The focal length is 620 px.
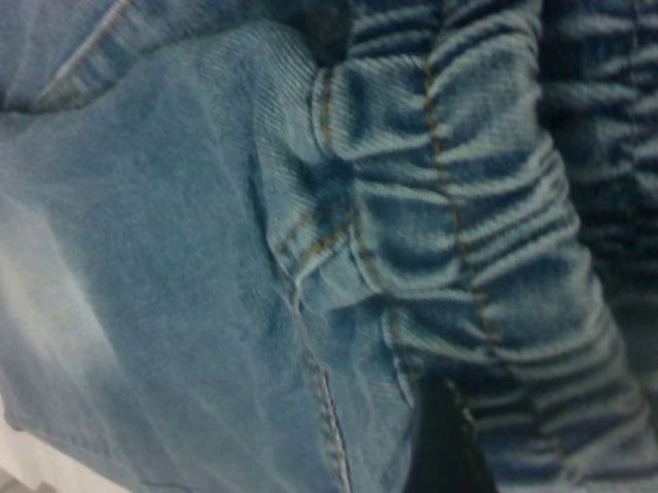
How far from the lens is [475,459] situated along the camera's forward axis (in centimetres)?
9.3

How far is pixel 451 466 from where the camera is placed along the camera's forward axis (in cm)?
9.2

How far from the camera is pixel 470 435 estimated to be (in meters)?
0.099

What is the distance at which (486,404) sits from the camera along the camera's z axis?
0.371 ft

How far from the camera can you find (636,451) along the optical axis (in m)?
0.115

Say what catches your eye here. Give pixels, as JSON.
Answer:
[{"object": "gathered waistband", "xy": [463, 205]}]

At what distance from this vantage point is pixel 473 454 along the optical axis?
9.4cm

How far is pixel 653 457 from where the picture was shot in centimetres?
11.5
